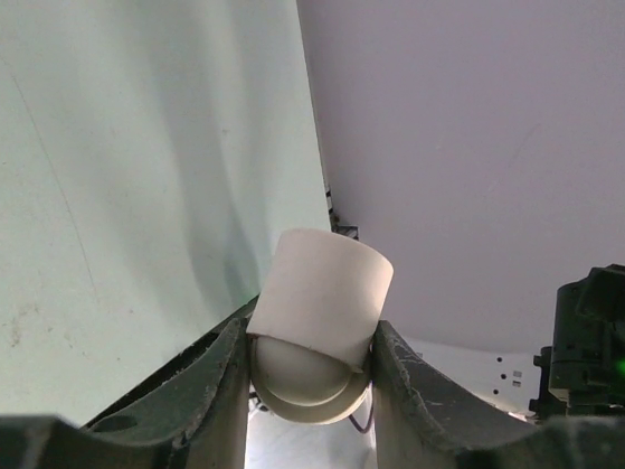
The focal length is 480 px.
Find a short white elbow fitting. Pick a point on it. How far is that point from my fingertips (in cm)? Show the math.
Where the fingertips would meet: at (316, 327), depth ~ 14.9 cm
Short white elbow fitting: at (315, 316), depth ~ 12.6 cm
Forward = object depth - fingertip depth = 12.6 - 14.9 = -2.3 cm
Right of the fingertips ~ 0.0 cm
Down from the fingertips ~ -0.6 cm
Total distance = sqrt(forward**2 + right**2 + down**2) = sqrt((-2.3)**2 + 0.0**2 + (-0.6)**2) = 2.4 cm
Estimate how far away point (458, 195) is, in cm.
76.3
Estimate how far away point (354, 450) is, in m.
0.934
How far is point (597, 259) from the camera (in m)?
0.701
